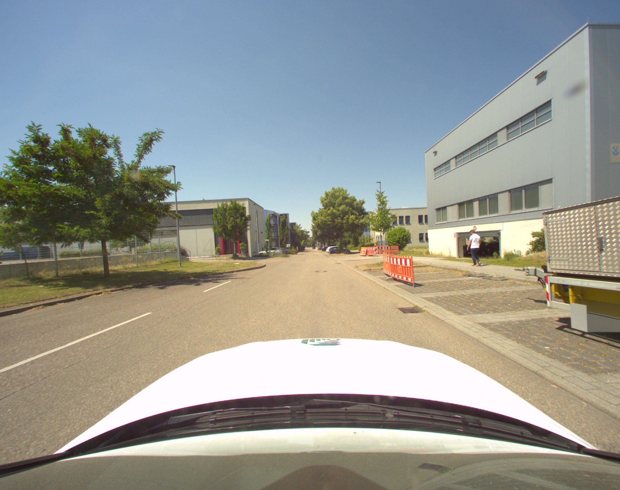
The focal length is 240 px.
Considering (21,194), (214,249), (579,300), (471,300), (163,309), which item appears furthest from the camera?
(214,249)

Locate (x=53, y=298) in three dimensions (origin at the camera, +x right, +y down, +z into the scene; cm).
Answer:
(-829, 171, 809)

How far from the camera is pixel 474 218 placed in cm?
2176

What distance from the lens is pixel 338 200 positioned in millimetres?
39403

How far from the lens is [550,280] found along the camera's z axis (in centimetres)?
381

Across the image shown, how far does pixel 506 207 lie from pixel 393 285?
612 inches

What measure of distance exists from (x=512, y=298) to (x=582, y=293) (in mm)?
2726

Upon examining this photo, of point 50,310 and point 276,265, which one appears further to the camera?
point 276,265

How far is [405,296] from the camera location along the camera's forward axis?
7117mm

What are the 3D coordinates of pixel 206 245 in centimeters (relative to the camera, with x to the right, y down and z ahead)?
(-1700, 15, 4046)

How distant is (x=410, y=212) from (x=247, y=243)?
30382 mm

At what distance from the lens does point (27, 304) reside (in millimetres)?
7286

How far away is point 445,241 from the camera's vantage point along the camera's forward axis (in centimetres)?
2687

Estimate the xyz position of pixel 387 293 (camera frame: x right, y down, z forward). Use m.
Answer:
(2.60, 1.59, 7.94)

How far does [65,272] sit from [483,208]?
96.0ft

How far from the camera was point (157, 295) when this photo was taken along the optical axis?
9.19 meters

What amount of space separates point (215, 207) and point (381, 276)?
34.9 m

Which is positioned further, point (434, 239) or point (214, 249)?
point (214, 249)

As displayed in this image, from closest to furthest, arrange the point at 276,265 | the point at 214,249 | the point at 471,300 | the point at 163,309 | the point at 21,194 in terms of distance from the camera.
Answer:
the point at 471,300
the point at 163,309
the point at 21,194
the point at 276,265
the point at 214,249

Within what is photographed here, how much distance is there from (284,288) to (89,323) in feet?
18.9

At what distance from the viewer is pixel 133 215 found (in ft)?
41.8

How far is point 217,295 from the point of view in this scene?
28.9ft

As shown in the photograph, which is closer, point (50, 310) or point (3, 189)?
point (50, 310)
